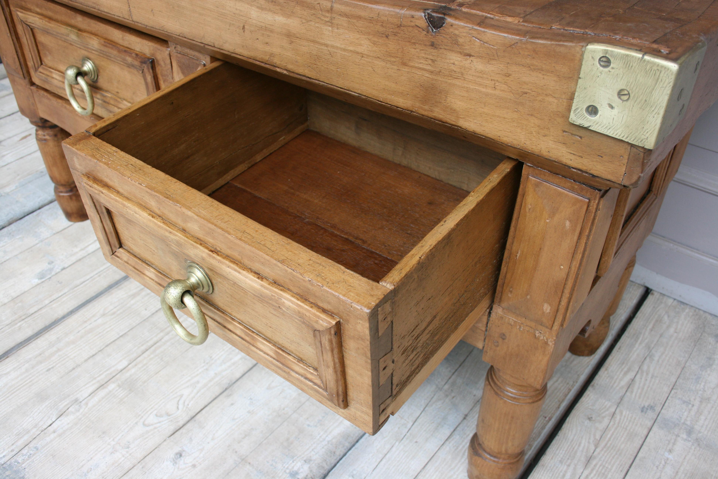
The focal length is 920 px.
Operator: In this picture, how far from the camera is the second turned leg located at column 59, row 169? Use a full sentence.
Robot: The range from the camera to the second turned leg located at column 59, row 169 is 1.86 m.
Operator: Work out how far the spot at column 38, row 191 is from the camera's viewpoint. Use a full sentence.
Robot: The range from the camera to the spot at column 38, row 191 is 2.05 m.
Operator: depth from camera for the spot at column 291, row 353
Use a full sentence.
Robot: In this image, the depth of the spot at column 291, row 353 is roughly 1.03 m.
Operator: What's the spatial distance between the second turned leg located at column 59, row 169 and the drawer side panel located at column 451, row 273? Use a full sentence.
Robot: Taking depth into account, the second turned leg located at column 59, row 169 and the drawer side panel located at column 451, row 273 are 1.10 m apart.
